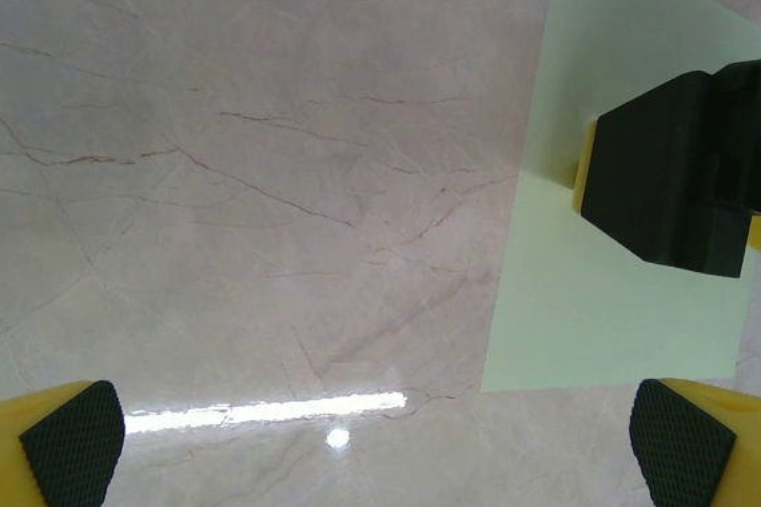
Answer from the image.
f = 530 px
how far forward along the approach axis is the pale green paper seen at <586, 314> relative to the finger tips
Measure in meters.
0.122 meters.

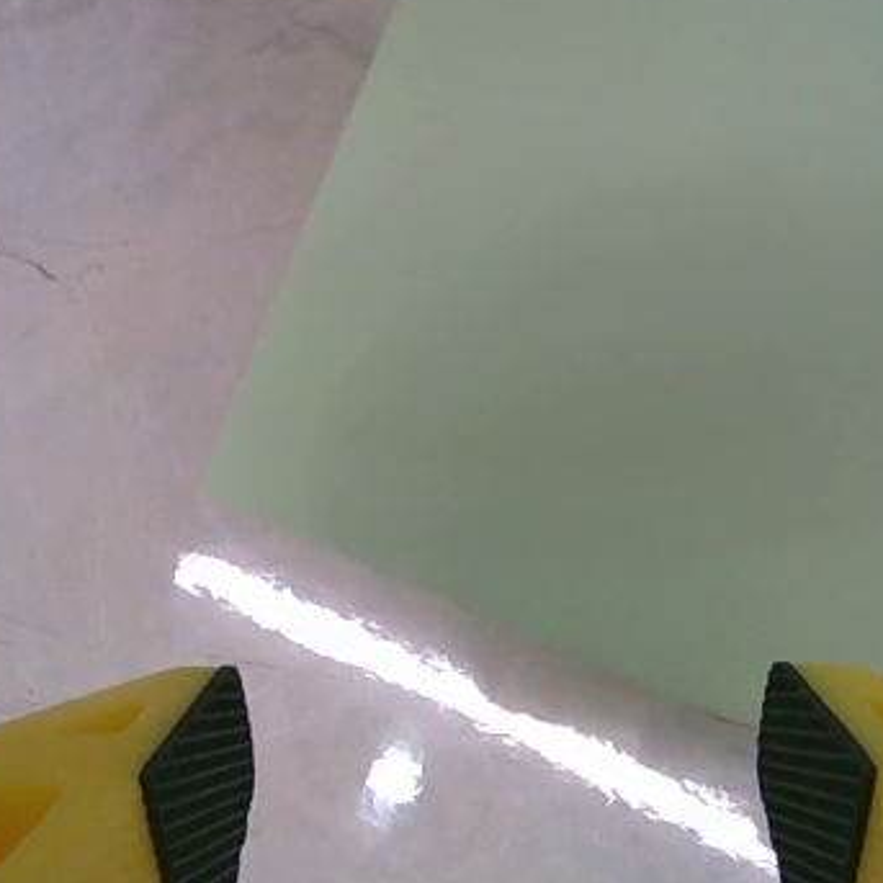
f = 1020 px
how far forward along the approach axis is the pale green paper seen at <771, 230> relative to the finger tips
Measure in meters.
0.035 meters.

